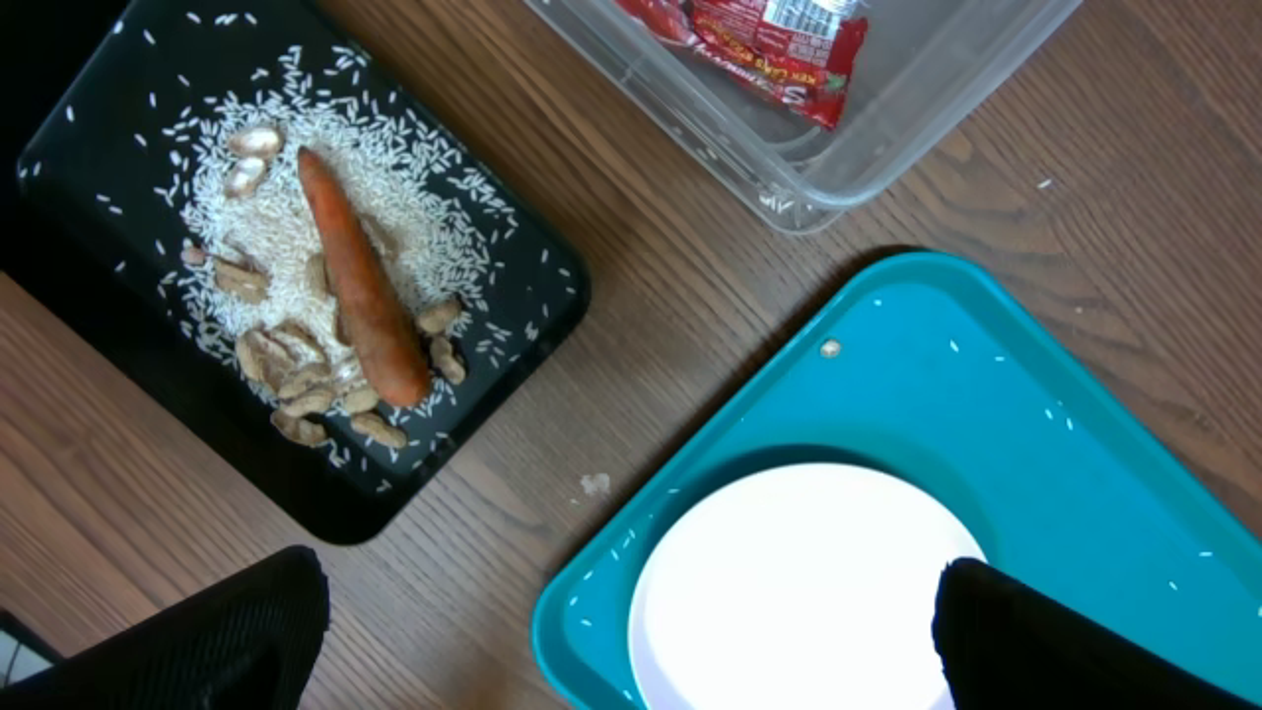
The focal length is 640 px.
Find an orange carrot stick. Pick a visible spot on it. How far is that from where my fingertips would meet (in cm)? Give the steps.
Where the fingertips would meet: pixel (628, 584), depth ≈ 9.5 cm
Orange carrot stick: pixel (379, 324), depth ≈ 30.0 cm
Ahead = object depth - fingertip depth = 30.0 - 9.5 = 20.5 cm
Right of the fingertips ≈ -11.9 cm
Down from the fingertips ≈ -4.9 cm
Distance = √(ahead² + right² + down²) = √(20.5² + (-11.9)² + (-4.9)²) = 24.2 cm
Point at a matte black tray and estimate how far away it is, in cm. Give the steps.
Location: (81, 160)
Edge pixels: (115, 362), (377, 67)
Size in the image = √((377 - 115)² + (362 - 67)²) = 395 px
Real size ≈ 19.2 cm
Distance from the camera = focal length · real size / size in the image = 640 · 19.2 / 395 = 31.1 cm
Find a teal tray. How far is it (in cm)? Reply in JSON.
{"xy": [953, 403], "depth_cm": 31.8}
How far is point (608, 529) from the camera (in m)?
0.328
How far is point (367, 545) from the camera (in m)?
0.349
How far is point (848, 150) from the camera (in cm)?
29.9
